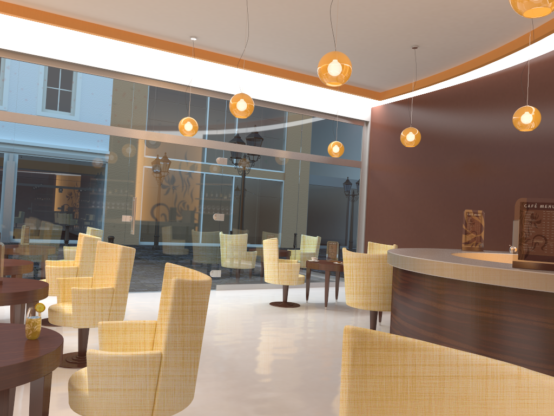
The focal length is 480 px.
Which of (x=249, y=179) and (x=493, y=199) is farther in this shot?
(x=249, y=179)

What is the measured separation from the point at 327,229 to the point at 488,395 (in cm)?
858

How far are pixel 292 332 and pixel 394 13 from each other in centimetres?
416

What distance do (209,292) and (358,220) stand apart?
26.2 feet

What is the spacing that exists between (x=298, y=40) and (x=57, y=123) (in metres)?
3.81

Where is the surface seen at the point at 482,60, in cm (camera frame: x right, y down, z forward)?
(316, -226, 736)

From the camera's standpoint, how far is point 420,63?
787cm

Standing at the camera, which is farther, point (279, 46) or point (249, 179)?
point (249, 179)

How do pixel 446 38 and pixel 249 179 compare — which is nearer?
pixel 446 38

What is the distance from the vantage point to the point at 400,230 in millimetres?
9266

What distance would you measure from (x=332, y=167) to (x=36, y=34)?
18.6 feet

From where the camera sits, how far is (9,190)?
687cm

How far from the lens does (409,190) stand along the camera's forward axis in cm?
912

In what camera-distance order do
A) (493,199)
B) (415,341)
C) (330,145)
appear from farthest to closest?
(330,145)
(493,199)
(415,341)

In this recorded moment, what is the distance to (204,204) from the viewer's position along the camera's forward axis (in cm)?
839

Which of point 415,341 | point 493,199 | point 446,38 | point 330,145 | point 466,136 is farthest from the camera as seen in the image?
point 330,145

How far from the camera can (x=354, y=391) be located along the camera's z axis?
4.32ft

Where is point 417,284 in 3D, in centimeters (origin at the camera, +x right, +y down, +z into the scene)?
(98, 53, 334)

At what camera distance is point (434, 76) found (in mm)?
8426

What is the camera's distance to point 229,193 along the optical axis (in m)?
8.63

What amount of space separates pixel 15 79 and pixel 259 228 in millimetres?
4588

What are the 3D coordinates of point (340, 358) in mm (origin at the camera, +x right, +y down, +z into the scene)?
(610, 1457, 4640)

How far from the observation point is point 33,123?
7.01 m
